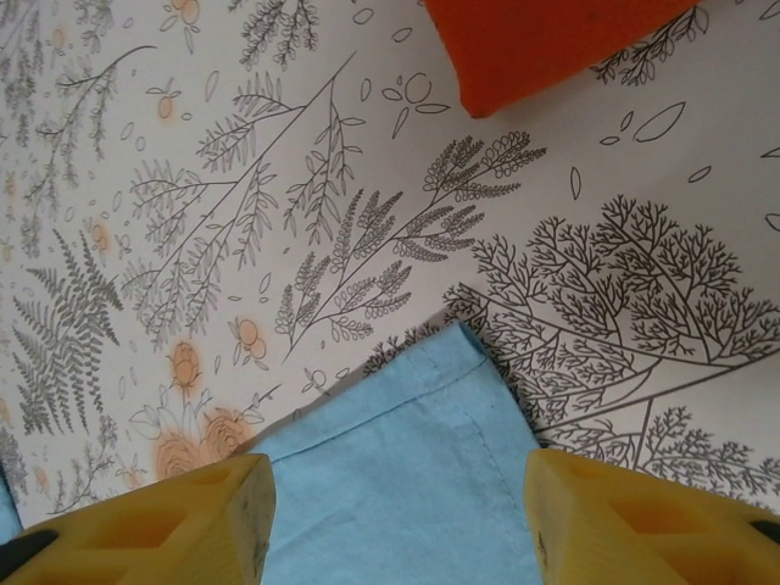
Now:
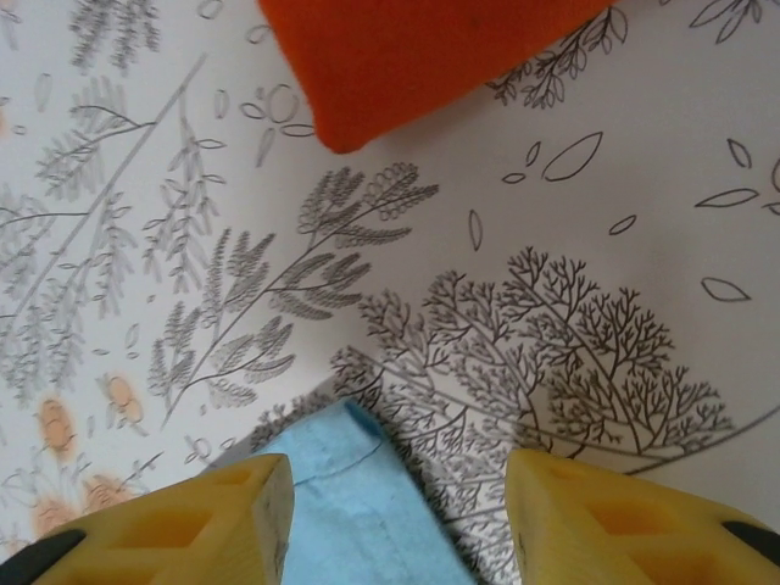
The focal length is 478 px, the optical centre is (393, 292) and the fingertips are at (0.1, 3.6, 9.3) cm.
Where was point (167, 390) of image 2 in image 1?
[292, 329]
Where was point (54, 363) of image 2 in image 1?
[190, 310]
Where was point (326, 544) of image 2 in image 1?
[427, 455]
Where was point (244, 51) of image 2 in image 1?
[389, 48]
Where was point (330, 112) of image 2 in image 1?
[475, 83]
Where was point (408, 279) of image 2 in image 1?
[516, 225]
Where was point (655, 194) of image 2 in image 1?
[727, 149]
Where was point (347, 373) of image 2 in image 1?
[456, 305]
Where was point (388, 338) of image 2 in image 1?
[495, 274]
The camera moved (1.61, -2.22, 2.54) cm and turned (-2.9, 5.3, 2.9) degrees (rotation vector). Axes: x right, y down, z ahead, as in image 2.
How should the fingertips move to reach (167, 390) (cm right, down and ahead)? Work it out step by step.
Same point in image 1: (292, 329)
Lens distortion: small
Without the rotation = (292, 329) rotated by (2.9, -5.3, -2.9) degrees = (247, 312)
Shift in x = 247 - 167 = 80 px
Pixels from centre = 247 - 393 = -146 px
Depth = (focal length * move right - pixels from centre * move ahead) / shift = (478 * 1.61 - (-146) * 2.54) / 80 = (769.58 - (-370.84)) / 80 = 1140.42 / 80 = 14.3 cm
Right of the camera = (x - centre x) * depth / focal length = (167 - 393) * 14.3 / 478 = -6.8 cm
Down from the camera = (y - centre y) * depth / focal length = (390 - 292) * 14.3 / 478 = 2.9 cm
Offset = (right, down, depth) - fingertips = (-6.8, 2.9, 14.3) - (0.1, 3.6, 9.3) = (-6.9, -0.7, 5.0) cm
Between the fingers? no
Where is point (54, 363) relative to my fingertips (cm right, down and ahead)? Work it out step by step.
Same point in image 1: (190, 310)
Lens distortion: small
Without the rotation = (190, 310) rotated by (2.9, -5.3, -2.9) degrees = (136, 298)
Shift in x = 136 - 54 = 82 px
Pixels from centre = 136 - 393 = -257 px
Depth = (focal length * move right - pixels from centre * move ahead) / shift = (478 * 1.61 - (-257) * 2.54) / 82 = (769.58 - (-652.78)) / 82 = 1422.36 / 82 = 17.3 cm
Right of the camera ≈ -12.5 cm
Down from the camera ≈ 2.6 cm
Offset = (right, down, depth) - fingertips = (-12.5, 2.6, 17.3) - (0.1, 3.6, 9.3) = (-12.6, -1.0, 8.0) cm
Between the fingers? no
